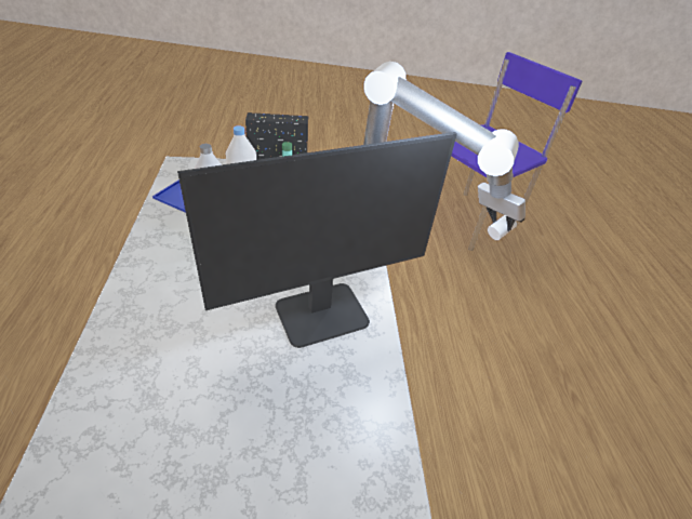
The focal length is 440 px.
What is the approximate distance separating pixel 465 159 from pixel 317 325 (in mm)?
1403

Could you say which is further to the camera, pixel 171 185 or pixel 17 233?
pixel 17 233

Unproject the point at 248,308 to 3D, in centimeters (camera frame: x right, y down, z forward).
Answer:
(-26.0, 13.1, 118.4)

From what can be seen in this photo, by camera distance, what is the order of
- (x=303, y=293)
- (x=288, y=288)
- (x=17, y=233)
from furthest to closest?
(x=17, y=233), (x=303, y=293), (x=288, y=288)

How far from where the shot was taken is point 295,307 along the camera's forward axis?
1.187 meters

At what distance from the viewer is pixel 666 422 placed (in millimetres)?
1718

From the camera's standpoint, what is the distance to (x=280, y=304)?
119.1 cm

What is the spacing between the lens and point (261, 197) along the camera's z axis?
86.0 cm

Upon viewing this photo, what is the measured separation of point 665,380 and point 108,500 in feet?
6.770

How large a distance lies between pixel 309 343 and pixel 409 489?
398 mm

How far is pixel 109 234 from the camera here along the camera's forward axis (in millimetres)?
2258

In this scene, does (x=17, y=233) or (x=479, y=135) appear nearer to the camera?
(x=479, y=135)

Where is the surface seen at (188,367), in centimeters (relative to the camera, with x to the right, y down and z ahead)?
(-36.7, 25.1, 103.8)

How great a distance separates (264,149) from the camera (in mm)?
1448

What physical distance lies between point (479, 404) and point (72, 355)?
137.3 cm

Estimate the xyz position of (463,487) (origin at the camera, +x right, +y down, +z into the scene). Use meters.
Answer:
(0.390, 0.756, 1.477)

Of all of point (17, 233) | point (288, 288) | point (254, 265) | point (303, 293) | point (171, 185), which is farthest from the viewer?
point (17, 233)

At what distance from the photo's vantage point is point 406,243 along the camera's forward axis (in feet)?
3.715

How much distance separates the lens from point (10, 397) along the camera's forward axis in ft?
5.182

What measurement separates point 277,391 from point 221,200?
1.493 ft

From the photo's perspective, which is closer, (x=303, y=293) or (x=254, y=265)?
(x=254, y=265)

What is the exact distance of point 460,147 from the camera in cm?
227.4

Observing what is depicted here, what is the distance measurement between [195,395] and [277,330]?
25.0 cm
